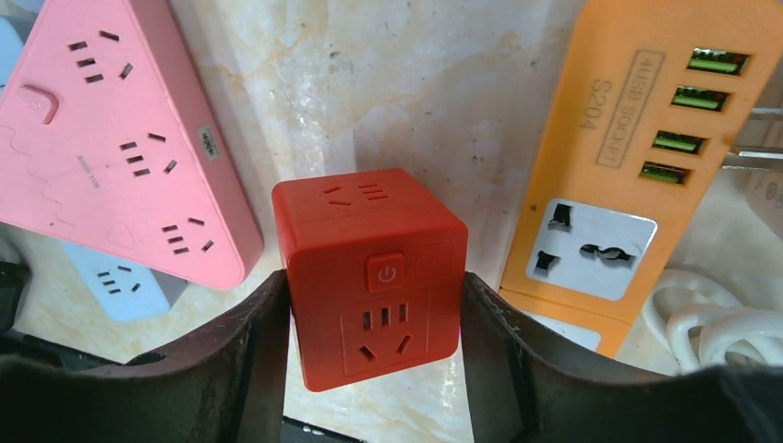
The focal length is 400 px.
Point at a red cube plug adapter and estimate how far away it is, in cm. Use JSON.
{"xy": [369, 268], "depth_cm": 12.2}
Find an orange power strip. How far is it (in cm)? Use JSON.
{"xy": [637, 157], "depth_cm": 11.8}
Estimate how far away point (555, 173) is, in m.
0.129
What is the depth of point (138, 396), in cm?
4.9
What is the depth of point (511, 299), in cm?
15.6
